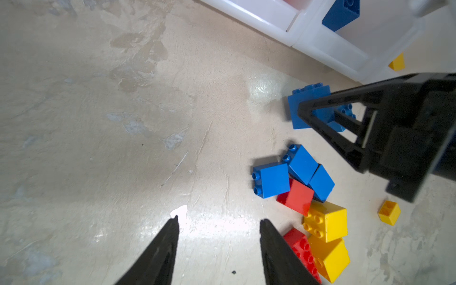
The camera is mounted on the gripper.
**Question:** Hey, is the hand aimed at the tall blue brick at column 269, row 175 to within about 2in? Answer yes or no.
**Answer:** No

**Question:** How far should you strafe to line up with the red lego at column 296, row 199? Tell me briefly.
**Answer:** Estimate: 3.7in to the right.

**Question:** Could you estimate how far the tall blue brick at column 269, row 175 is from the camera? Tell me briefly.
**Answer:** About 7.1in from the camera.

**Question:** Compute the depth of the red lego at column 296, row 199 in camera coordinates. Tell me briefly.
**Answer:** I'd estimate 7.7in.

